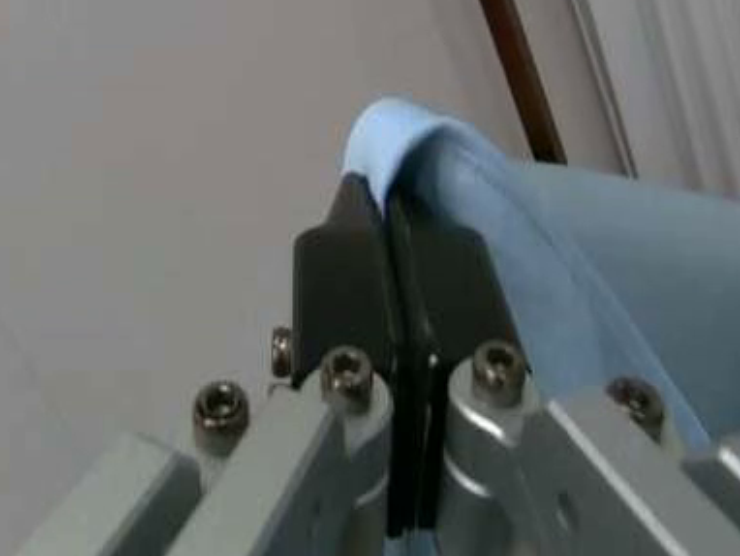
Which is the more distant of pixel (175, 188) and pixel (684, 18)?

pixel (684, 18)

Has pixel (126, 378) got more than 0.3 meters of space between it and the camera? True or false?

true

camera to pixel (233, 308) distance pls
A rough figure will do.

0.74 meters

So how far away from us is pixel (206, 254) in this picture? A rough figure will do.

0.72 meters

